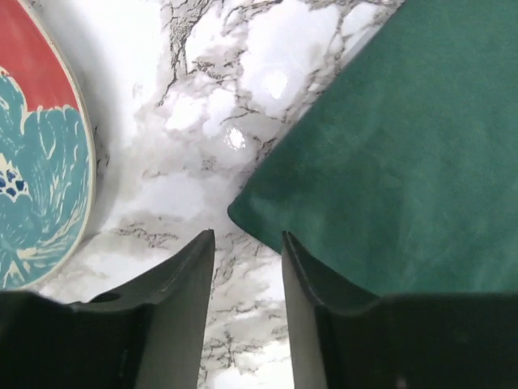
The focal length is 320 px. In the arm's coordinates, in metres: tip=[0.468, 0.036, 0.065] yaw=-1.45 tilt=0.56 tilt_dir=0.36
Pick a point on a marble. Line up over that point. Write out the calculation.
Marble: pixel (195, 85)
Where the gripper would land: (260, 207)
Gap right in the image ≈ -0.034 m
Gap up in the image ≈ 0.069 m
Image right, in the arm's axes = (cos(yaw), sin(yaw)) = (cos(-1.45), sin(-1.45)) = (0.121, -0.993)
Image up, in the arm's axes = (-sin(yaw), cos(yaw)) = (0.993, 0.121)
Move = gap right × image right + gap up × image up = -0.034 × (0.121, -0.993) + 0.069 × (0.993, 0.121) = (0.064, 0.042) m
Target = tip + move = (0.468, 0.036) + (0.064, 0.042) = (0.532, 0.078) m
Distance to move = √(0.064² + 0.042²) = 0.077 m
Lined up before moving (within 0.02 m)? 0.077 ≥ 0.02, so no
